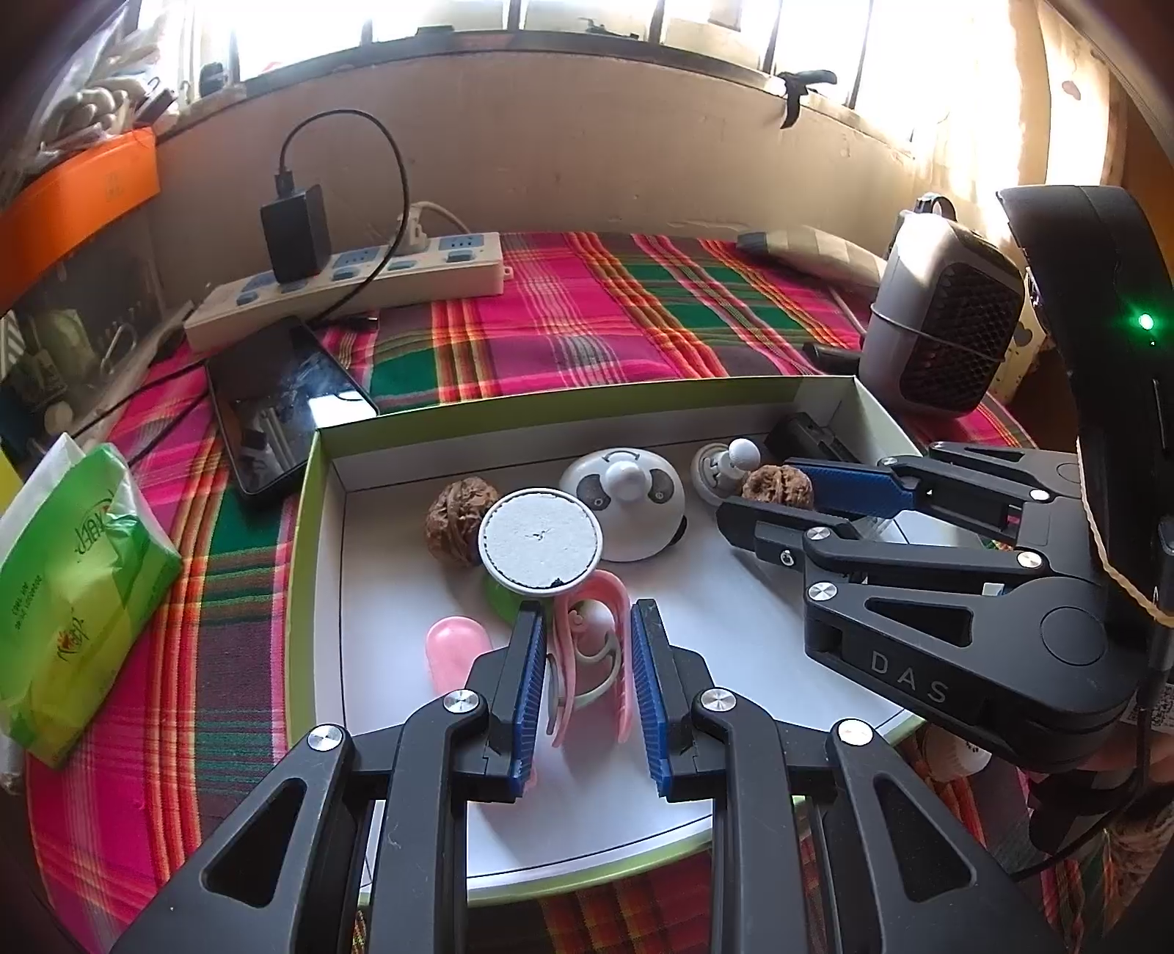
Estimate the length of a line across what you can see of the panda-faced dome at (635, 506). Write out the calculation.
Actual size ≈ 4.1 cm
Edges: (600, 450), (662, 550)
Apparent size = √((662 − 600)² + (550 − 450)²) = 118 px
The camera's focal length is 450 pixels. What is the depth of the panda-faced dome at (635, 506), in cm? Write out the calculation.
Depth = focal length × actual size ÷ apparent size = 450 × 4.1 ÷ 118 = 15.6 cm
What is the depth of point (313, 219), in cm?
22.6
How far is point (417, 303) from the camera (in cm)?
27.1
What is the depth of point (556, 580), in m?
0.116
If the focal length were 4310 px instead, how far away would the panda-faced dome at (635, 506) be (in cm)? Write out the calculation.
Depth = focal length × actual size ÷ apparent size = 4310 × 4.1 ÷ 118 = 149.8 cm
